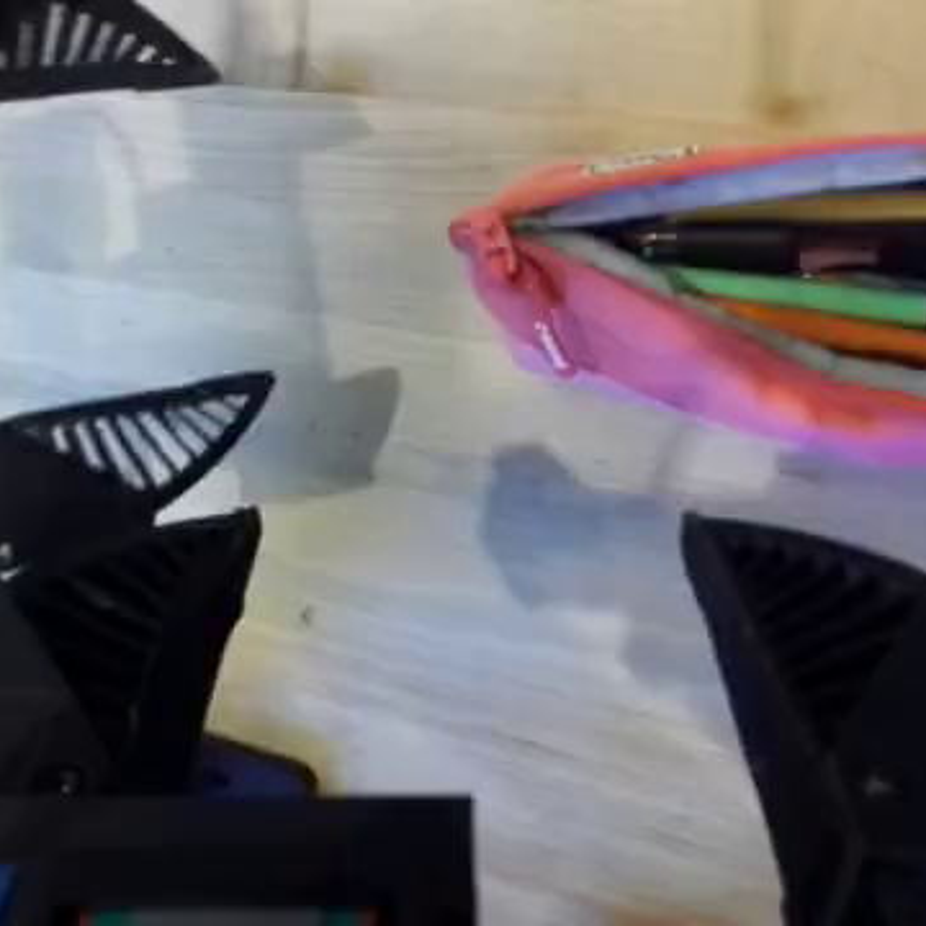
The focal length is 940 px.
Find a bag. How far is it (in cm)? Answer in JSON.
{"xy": [608, 325], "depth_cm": 28.5}
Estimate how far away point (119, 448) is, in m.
0.281
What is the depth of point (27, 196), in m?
0.448
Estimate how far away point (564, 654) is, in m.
0.377
